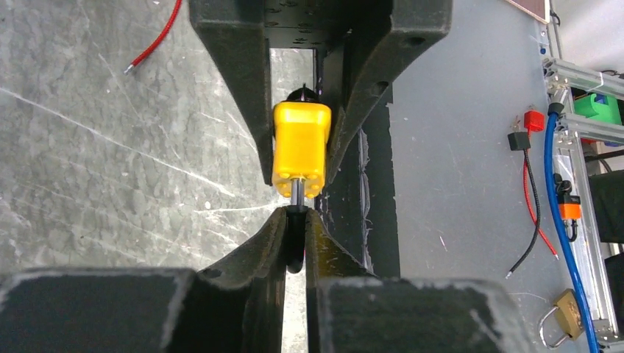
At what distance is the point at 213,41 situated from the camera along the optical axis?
100 mm

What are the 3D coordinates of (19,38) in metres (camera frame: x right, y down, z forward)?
(-0.315, -0.151, 0.340)

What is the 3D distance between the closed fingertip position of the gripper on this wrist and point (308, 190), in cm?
1.4

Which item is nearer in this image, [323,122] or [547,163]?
[323,122]

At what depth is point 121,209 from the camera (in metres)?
0.34

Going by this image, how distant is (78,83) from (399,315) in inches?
17.12

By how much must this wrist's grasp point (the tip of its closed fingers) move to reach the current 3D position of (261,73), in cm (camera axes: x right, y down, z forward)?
(-1.3, -5.8, -2.7)

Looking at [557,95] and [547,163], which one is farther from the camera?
[557,95]

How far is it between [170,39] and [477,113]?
0.50 metres

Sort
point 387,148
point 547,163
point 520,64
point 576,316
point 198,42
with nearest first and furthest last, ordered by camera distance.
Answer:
point 198,42
point 387,148
point 576,316
point 547,163
point 520,64

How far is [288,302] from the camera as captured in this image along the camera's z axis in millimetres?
383

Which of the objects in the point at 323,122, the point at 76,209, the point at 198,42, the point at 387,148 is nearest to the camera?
the point at 323,122

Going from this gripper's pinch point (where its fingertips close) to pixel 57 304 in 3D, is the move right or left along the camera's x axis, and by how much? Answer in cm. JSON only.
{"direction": "left", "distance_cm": 2.0}

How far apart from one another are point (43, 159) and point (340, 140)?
33.4cm

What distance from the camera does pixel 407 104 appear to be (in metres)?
0.51

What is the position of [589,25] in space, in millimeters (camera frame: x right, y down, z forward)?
(1145, -631, 1297)

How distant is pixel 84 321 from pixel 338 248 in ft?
0.24

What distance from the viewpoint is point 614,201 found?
0.74 meters

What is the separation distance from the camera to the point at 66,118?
340mm

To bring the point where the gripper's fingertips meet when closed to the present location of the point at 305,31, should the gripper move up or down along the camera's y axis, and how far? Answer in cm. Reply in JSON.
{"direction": "up", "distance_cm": 8.6}

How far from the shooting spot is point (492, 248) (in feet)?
1.67

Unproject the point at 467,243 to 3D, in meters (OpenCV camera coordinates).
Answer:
(0.244, 0.101, 0.494)

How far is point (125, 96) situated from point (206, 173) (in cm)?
12.8

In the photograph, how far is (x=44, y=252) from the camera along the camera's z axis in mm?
311

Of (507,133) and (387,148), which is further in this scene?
(507,133)

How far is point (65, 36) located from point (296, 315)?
420mm

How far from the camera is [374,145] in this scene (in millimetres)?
466
